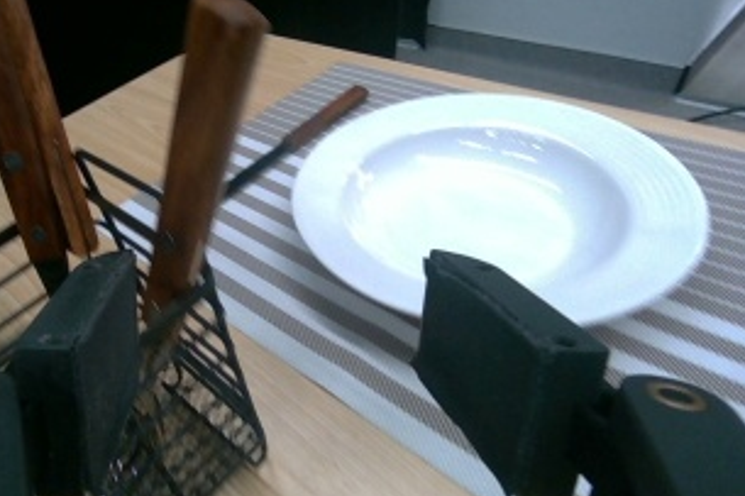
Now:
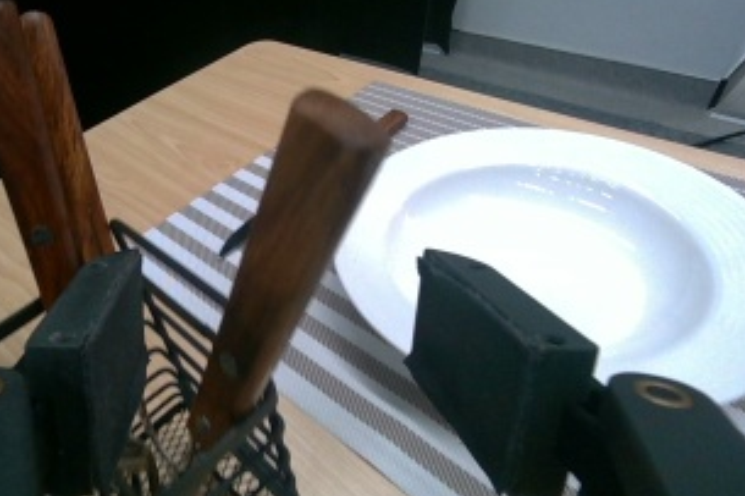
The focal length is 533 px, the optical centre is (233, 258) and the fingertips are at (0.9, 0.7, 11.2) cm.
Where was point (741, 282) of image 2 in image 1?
[655, 219]
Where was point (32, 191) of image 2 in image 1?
[4, 120]
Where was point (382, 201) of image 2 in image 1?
[337, 162]
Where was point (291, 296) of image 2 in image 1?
[204, 175]
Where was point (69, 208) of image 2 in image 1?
[37, 139]
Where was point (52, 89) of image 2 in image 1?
[19, 34]
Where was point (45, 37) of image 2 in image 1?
out of view
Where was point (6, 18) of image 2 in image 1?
out of view
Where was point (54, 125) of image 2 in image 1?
[22, 65]
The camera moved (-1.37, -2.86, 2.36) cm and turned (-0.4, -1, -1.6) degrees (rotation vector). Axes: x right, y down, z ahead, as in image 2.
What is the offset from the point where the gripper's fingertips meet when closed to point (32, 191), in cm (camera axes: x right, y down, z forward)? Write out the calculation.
Same point in image 1: (4, 120)
Lens distortion: small
Without the rotation = (4, 120) rotated by (0.4, 1, 1.6) degrees = (18, 111)
Disparity in y = 111 - 191 = -80 px
Pixels from centre = 111 - 258 = -147 px
Depth = (focal length × move down - pixels from centre × move ahead) / disparity = (533 × (-2.86) - (-147) × 2.36) / (-80) = (-1524.38 - (-346.92)) / (-80) = -1177.46 / (-80) = 14.7 cm
Right of the camera = (x - centre x) × depth / focal length = (32 - 233) × 14.7 / 533 = -5.5 cm
Down from the camera = (y - centre y) × depth / focal length = (191 - 258) × 14.7 / 533 = -1.8 cm
From the fingertips = (right, down, depth) - fingertips = (-5.5, -1.8, 14.7) - (0.9, 0.7, 11.2) = (-6.4, -2.5, 3.5) cm
If I closed now, would that point be between the fingertips? no
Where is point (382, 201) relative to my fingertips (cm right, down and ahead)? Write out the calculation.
Same point in image 1: (337, 162)
Lens distortion: small
Without the rotation = (337, 162) rotated by (0.4, 1, 1.6) degrees = (350, 161)
Disparity in y = 161 - 201 = -40 px
Pixels from centre = 161 - 258 = -97 px
Depth = (focal length × move down - pixels from centre × move ahead) / disparity = (533 × (-2.86) - (-97) × 2.36) / (-40) = (-1524.38 - (-228.92)) / (-40) = -1295.46 / (-40) = 32.4 cm
Right of the camera = (x - centre x) × depth / focal length = (382 - 233) × 32.4 / 533 = 9.1 cm
Down from the camera = (y - centre y) × depth / focal length = (201 - 258) × 32.4 / 533 = -3.5 cm
From the fingertips = (right, down, depth) - fingertips = (9.1, -3.5, 32.4) - (0.9, 0.7, 11.2) = (8.2, -4.2, 21.2) cm
If I closed now, would that point be between the fingertips? no
